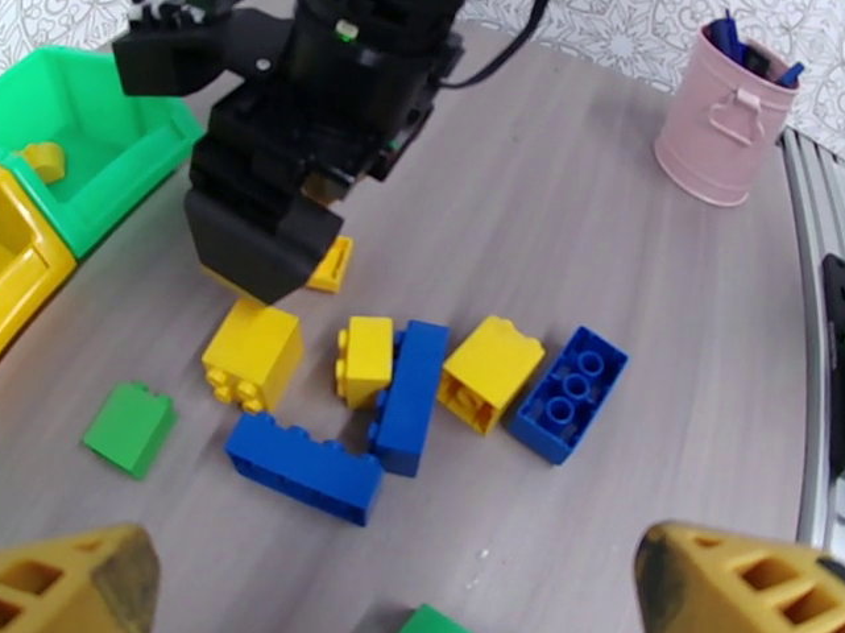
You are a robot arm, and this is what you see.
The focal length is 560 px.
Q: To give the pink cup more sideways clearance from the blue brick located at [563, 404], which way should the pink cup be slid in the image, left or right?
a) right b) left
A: a
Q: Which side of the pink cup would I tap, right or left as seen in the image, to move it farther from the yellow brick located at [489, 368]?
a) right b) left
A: b
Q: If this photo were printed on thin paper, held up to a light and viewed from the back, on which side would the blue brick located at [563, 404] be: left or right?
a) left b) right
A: a
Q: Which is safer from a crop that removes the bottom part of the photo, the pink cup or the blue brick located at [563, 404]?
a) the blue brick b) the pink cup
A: b
